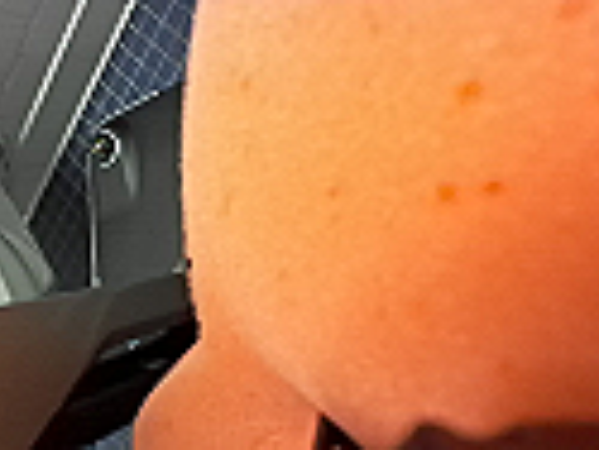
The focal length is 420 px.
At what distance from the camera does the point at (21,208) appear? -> Looks like 1.204 meters.
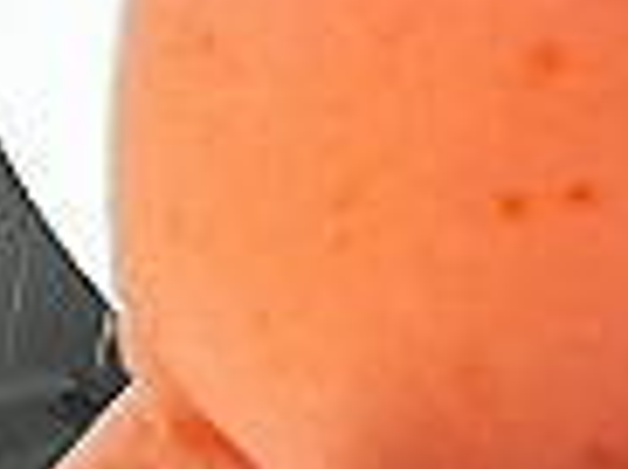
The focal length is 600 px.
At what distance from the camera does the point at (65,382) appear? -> Looks like 0.922 meters.
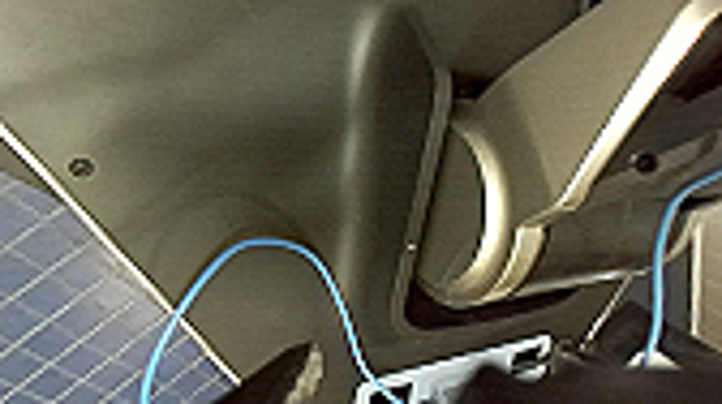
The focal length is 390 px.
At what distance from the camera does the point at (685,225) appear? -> Looks like 0.249 meters.
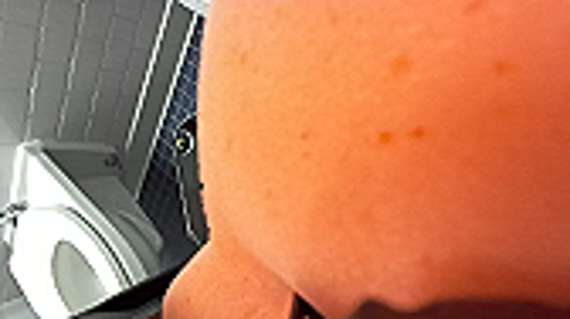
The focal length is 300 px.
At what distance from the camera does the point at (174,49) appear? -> Looks like 1.111 meters.
